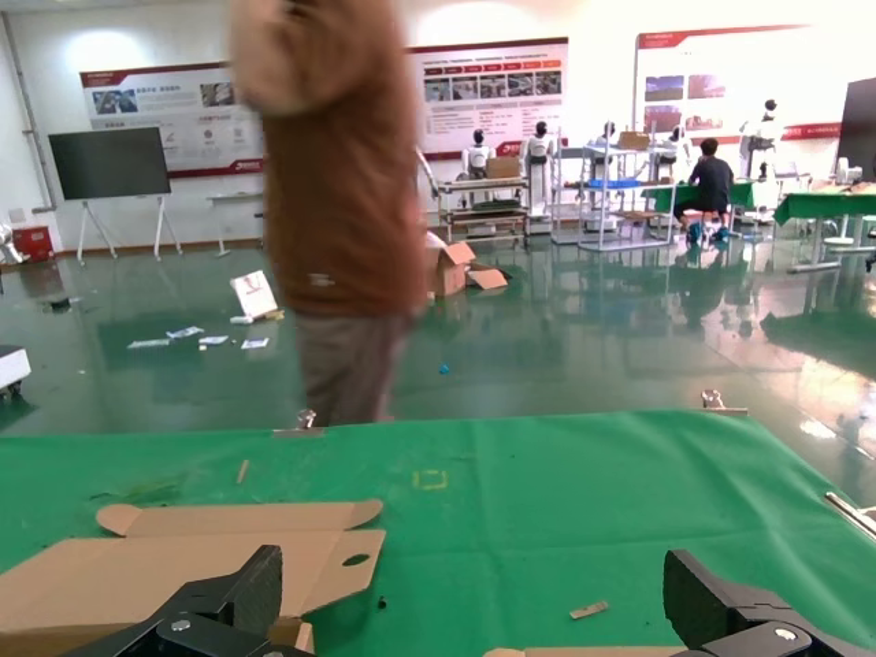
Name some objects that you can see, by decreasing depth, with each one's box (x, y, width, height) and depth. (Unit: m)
1. white humanoid robot: [460, 129, 35, 76]; 6.303 m
2. wall poster board: [79, 38, 489, 140]; 6.180 m
3. white humanoid robot: [521, 122, 33, 97]; 6.144 m
4. brown cardboard box: [486, 157, 34, 22]; 6.128 m
5. black display screen: [49, 127, 122, 73]; 6.092 m
6. white humanoid robot: [740, 100, 44, 79]; 6.046 m
7. red box: [14, 226, 41, 37]; 6.028 m
8. wall poster board: [634, 25, 235, 117]; 6.015 m
9. white humanoid robot: [658, 126, 37, 55]; 5.994 m
10. brown cardboard box: [619, 131, 31, 20]; 5.695 m
11. brown cardboard box: [427, 242, 48, 55]; 4.138 m
12. brown cardboard scrap: [569, 601, 40, 19]; 0.435 m
13. brown cardboard box: [0, 501, 385, 156]; 0.429 m

